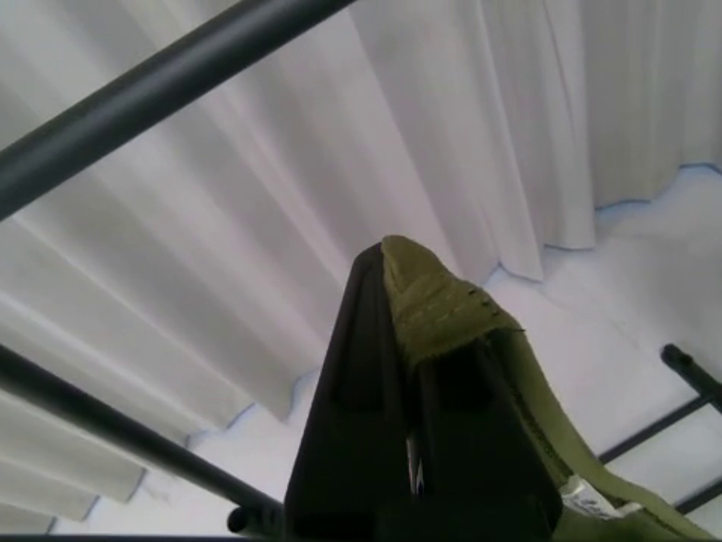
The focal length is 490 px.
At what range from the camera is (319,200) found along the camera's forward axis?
3.327 feet

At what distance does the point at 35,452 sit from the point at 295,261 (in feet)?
2.733

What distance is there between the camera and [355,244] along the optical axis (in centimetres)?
112.1

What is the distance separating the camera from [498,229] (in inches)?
50.29

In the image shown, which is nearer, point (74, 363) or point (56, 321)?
point (56, 321)

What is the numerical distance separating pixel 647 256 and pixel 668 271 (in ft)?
0.218

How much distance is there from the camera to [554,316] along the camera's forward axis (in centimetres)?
128.6

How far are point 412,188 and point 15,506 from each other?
1.371m

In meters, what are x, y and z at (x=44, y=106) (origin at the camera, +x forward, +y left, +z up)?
(0.737, 0.492, 0.256)

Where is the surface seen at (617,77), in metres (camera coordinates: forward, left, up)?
(1.085, -0.571, 0.431)

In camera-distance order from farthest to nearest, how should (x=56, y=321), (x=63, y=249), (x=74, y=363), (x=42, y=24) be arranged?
1. (x=74, y=363)
2. (x=56, y=321)
3. (x=63, y=249)
4. (x=42, y=24)

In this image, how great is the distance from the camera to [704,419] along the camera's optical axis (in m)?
1.018

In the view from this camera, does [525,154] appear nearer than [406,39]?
No

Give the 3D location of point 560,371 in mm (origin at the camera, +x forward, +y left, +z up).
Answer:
(1195, -488, -245)

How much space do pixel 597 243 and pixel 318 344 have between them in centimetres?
83.0

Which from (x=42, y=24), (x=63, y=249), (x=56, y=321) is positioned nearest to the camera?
(x=42, y=24)

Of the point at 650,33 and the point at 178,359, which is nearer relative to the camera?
the point at 650,33

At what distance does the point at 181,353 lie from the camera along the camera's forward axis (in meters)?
1.183

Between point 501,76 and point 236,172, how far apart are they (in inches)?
21.69

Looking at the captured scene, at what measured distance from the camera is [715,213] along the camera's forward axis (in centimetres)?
129.5

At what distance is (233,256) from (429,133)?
0.498 metres

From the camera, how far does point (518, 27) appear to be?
92.5 centimetres

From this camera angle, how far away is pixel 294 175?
948 mm
